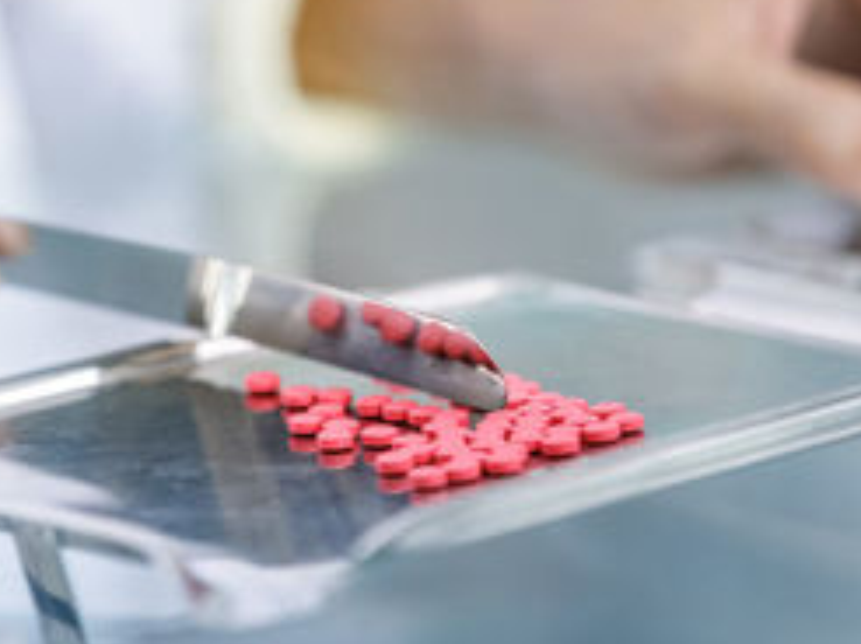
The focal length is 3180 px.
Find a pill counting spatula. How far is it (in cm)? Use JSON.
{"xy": [229, 302], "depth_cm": 62.9}
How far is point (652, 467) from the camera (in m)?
0.526
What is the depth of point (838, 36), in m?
0.939
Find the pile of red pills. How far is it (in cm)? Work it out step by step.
Location: (439, 432)
Opposite edges: (250, 407), (638, 435)
Size in pixels = √((638 - 250)² + (435 - 407)²) = 389 px
Real size ≈ 6.8 cm
Distance = focal length · real size / size in pixels = 3180 · 6.8 / 389 = 55.6 cm
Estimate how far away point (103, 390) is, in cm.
60.3
